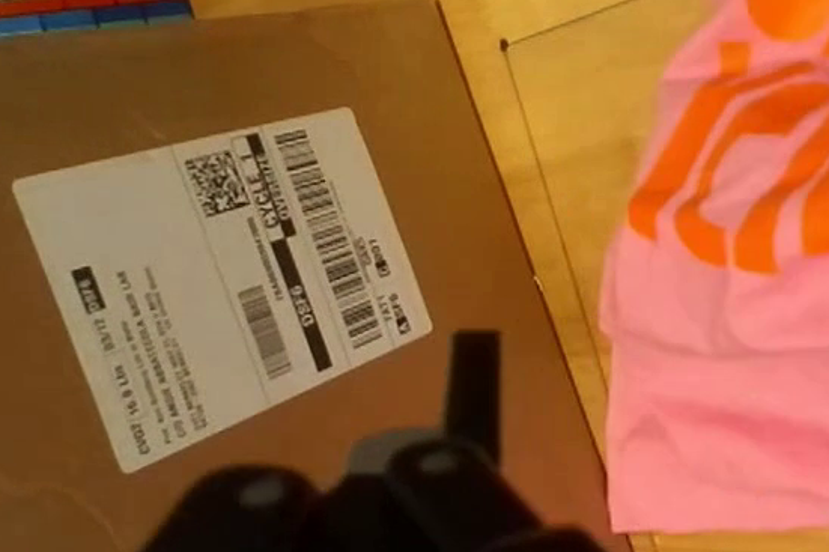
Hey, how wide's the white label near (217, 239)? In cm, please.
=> 10.0cm.
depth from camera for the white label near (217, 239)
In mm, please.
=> 402mm.
